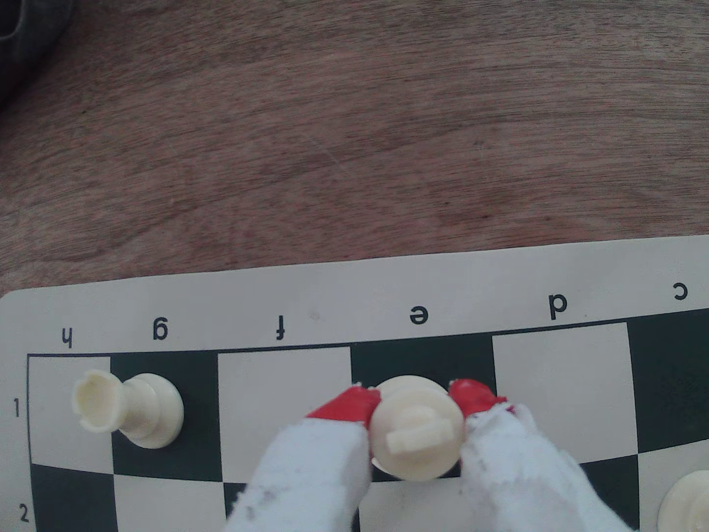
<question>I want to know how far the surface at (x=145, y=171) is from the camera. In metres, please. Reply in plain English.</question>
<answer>About 0.19 metres from the camera.</answer>
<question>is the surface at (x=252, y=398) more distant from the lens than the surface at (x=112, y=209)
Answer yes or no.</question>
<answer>No.</answer>
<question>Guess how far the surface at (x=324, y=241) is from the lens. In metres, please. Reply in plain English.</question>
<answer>It's about 0.17 metres away.</answer>
